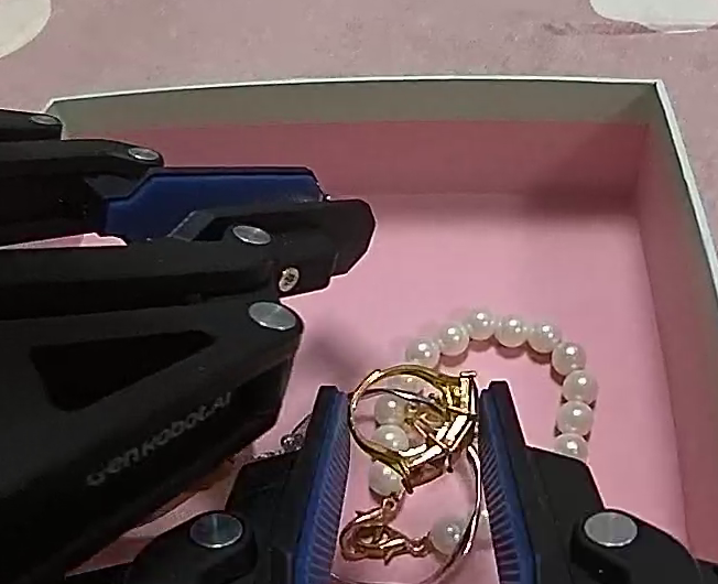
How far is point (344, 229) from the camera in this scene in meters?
0.151

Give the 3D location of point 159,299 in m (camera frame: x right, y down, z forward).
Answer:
(-0.029, 0.001, 0.095)

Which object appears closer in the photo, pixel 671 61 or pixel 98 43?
pixel 671 61

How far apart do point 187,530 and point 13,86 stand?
0.276 m

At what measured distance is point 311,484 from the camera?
9.5cm

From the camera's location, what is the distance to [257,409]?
88 mm

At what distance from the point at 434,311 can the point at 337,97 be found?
0.069 metres

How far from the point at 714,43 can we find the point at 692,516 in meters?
0.214

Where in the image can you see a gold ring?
[420, 413]

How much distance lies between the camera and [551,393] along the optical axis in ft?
0.582

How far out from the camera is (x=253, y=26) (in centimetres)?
28.9

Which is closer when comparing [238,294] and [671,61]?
[238,294]

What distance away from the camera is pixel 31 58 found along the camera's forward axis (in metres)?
0.294

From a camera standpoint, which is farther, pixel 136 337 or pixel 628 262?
pixel 628 262

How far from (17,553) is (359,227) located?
0.115 metres

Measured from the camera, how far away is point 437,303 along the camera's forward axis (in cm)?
19.8

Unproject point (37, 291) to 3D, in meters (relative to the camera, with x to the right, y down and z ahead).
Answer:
(-0.041, 0.001, 0.080)

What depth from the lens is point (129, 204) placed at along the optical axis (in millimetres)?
129
